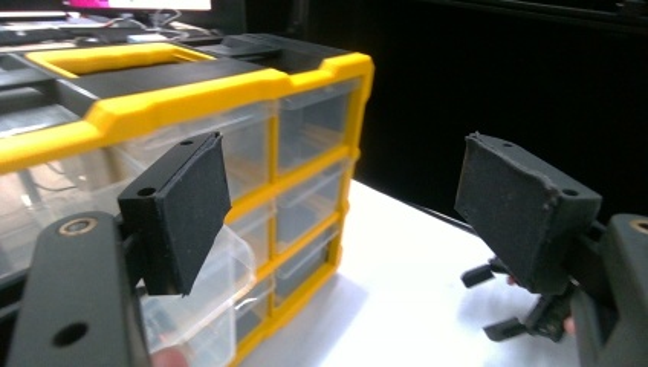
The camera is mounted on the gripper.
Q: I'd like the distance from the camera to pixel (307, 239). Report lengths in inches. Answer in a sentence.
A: From the viewpoint of this photo, pixel (307, 239) is 15.5 inches away.
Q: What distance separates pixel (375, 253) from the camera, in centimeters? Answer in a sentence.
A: In this image, the depth of pixel (375, 253) is roughly 55.2 centimeters.
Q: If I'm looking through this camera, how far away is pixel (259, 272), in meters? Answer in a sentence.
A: From the viewpoint of this photo, pixel (259, 272) is 0.337 meters away.
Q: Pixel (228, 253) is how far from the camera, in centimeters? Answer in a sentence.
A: Pixel (228, 253) is at a depth of 11.7 centimeters.
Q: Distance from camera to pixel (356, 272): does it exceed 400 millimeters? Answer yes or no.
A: yes
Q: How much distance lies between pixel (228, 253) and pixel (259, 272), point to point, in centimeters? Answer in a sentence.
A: The estimated distance from pixel (259, 272) to pixel (228, 253) is 23.2 centimeters.
